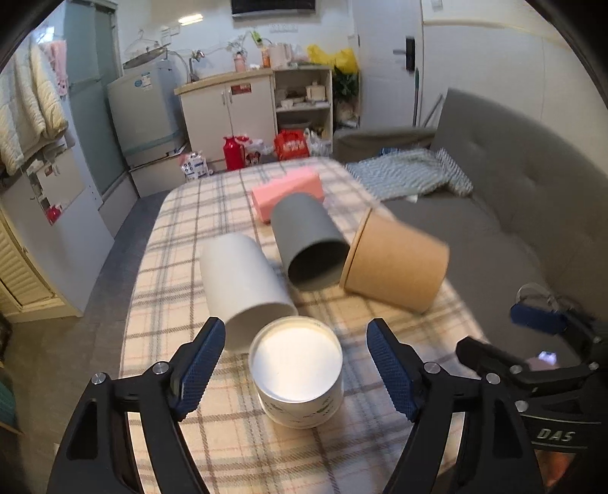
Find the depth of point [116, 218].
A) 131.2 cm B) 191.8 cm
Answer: A
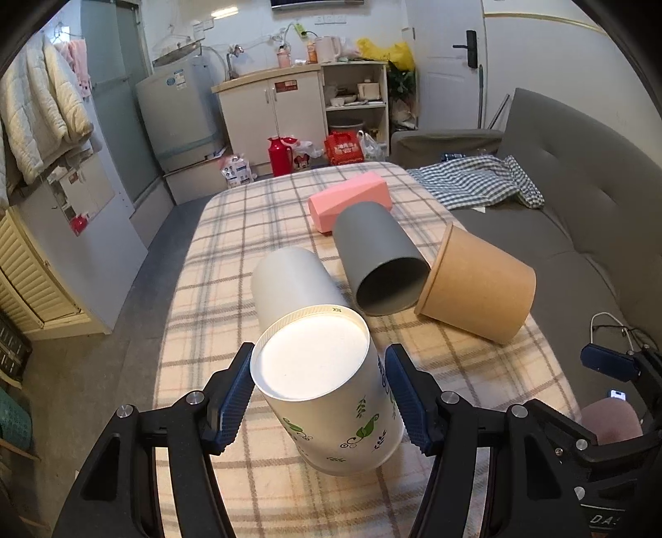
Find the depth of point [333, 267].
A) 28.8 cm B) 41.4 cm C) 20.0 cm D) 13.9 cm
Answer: A
